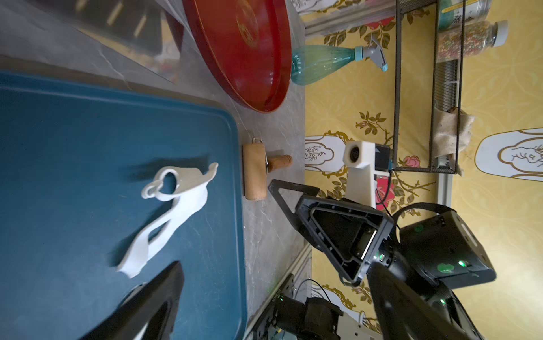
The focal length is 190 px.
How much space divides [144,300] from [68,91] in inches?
6.56

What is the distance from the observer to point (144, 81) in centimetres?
19.8

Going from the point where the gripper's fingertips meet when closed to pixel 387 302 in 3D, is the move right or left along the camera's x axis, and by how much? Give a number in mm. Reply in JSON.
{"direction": "right", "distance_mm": 49}

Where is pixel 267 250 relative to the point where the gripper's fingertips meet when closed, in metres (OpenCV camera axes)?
(-0.012, 0.138, 0.349)

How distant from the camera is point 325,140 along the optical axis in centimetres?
70.9

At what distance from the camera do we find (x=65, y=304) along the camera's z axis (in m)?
0.15

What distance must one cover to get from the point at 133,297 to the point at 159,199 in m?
0.15

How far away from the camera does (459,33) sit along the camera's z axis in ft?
1.41

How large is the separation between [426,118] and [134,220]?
0.73 meters

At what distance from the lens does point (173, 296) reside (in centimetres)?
8.7

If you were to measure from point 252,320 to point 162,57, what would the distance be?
452mm

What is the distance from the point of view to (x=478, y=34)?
0.41 metres

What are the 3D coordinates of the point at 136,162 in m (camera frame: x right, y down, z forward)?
(-0.137, -0.002, 0.189)

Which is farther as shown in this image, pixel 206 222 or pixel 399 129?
pixel 399 129

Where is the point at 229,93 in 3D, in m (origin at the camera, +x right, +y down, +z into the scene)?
(-0.070, -0.107, 0.304)

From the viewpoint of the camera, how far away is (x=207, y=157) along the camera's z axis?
269 mm

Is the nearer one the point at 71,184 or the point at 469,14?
the point at 71,184

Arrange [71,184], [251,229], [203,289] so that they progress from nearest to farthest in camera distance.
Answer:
[71,184]
[203,289]
[251,229]

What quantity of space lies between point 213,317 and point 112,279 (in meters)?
0.17

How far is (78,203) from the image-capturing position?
0.15 meters

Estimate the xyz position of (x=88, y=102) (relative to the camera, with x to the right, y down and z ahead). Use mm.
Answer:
(-153, -48, 157)

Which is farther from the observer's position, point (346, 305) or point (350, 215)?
point (346, 305)

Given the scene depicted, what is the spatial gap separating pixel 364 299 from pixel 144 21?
0.89 meters

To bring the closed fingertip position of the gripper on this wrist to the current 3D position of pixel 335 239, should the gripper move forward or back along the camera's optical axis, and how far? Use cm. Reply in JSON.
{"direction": "forward", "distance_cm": 8.0}

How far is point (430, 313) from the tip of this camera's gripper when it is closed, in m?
0.06

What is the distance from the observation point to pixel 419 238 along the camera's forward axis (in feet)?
0.70

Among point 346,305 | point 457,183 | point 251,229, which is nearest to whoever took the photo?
point 251,229
